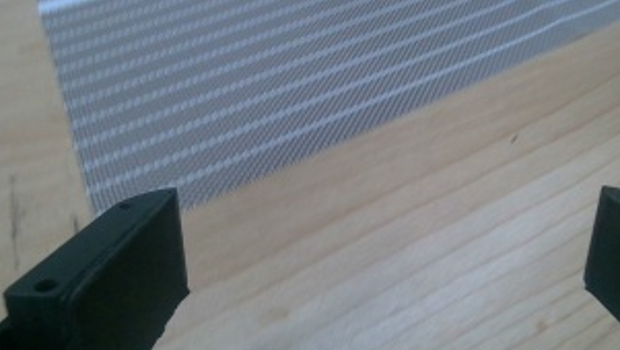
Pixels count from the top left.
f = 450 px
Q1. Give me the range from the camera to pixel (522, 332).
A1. 13.5 cm

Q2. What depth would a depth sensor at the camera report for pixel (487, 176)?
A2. 16.7 cm

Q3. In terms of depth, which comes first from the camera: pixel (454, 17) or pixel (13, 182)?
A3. pixel (13, 182)

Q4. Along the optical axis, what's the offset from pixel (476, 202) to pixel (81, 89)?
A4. 4.9 cm

